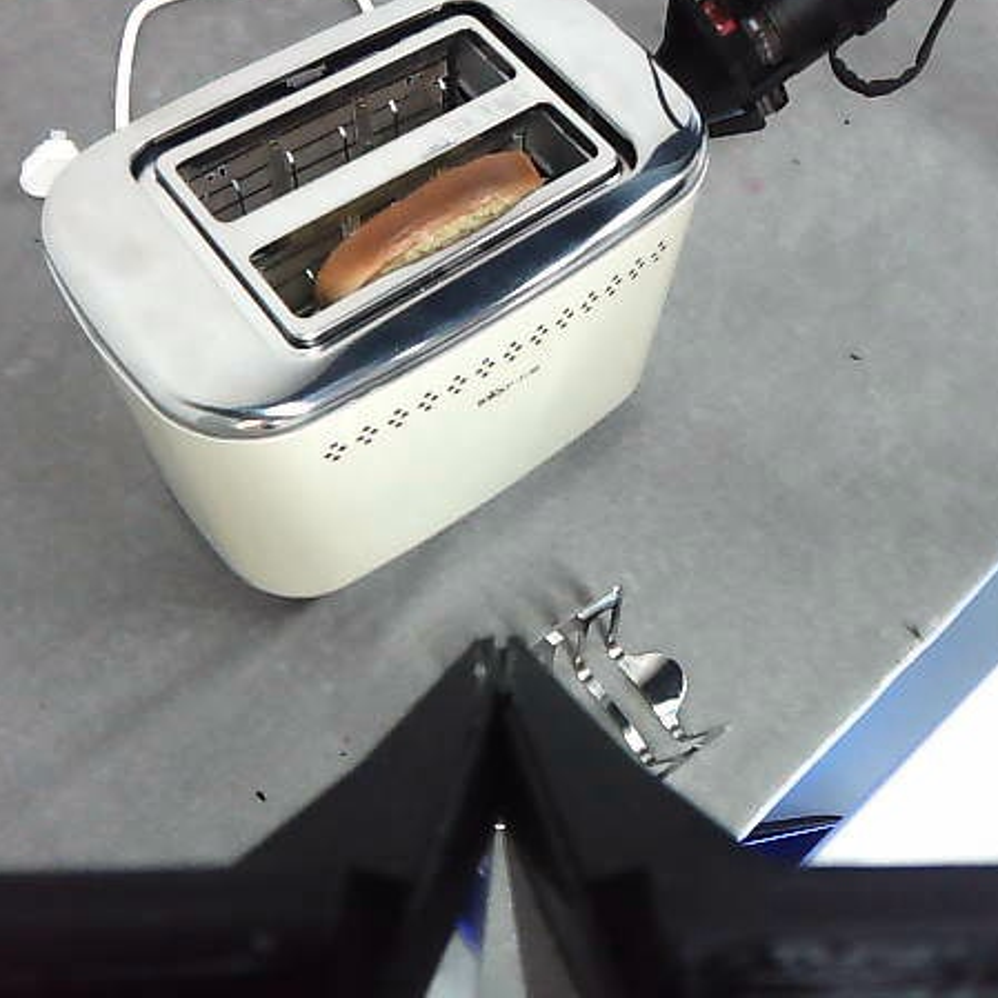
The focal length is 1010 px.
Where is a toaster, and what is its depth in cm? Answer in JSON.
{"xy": [318, 436], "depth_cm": 35.3}
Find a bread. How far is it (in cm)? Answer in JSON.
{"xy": [483, 187], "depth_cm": 38.2}
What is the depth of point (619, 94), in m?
0.408
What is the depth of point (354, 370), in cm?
34.5
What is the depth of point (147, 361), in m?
0.341
